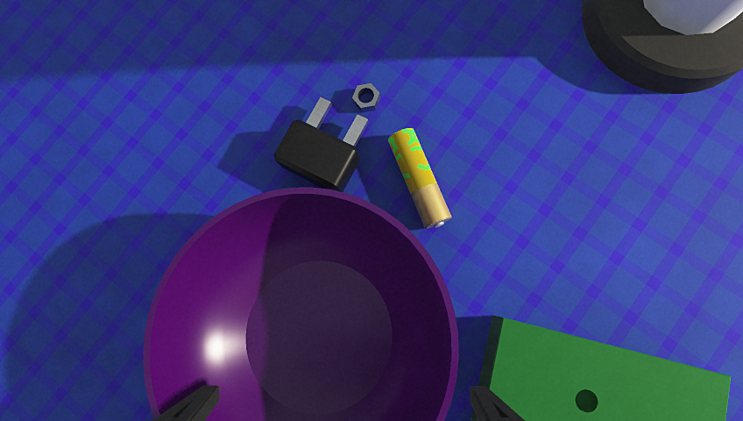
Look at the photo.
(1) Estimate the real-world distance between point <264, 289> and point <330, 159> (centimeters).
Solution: ~7.4 cm
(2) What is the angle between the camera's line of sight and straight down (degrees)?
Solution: ~12 deg
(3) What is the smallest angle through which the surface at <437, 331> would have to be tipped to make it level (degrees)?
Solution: ~65 deg
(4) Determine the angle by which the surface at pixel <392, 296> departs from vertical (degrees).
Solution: ~54 deg
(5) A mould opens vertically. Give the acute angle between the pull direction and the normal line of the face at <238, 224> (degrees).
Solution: ~77 deg
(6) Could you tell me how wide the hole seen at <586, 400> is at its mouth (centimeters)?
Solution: ~0.9 cm
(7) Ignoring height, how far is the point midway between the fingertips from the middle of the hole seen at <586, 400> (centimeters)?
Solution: ~9.4 cm
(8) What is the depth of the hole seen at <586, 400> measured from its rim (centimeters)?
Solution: ~0.5 cm
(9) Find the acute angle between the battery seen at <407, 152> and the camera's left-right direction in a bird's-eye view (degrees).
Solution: ~69 deg
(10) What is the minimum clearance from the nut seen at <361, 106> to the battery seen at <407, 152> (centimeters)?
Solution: ~2.0 cm
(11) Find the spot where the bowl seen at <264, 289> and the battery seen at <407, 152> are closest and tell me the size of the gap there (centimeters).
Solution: ~2.0 cm
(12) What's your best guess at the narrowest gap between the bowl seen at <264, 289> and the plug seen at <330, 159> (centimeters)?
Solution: ~1.4 cm
